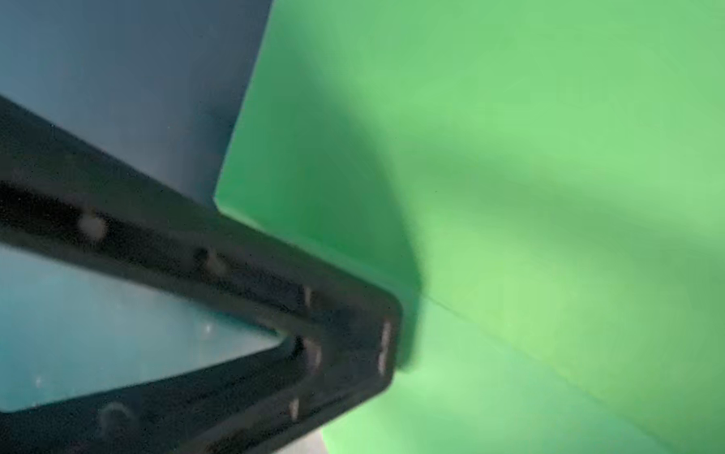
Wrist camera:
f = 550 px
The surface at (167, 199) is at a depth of 6.3 cm.
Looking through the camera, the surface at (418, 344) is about 8.8 cm away.
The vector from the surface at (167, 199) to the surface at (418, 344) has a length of 4.6 cm.
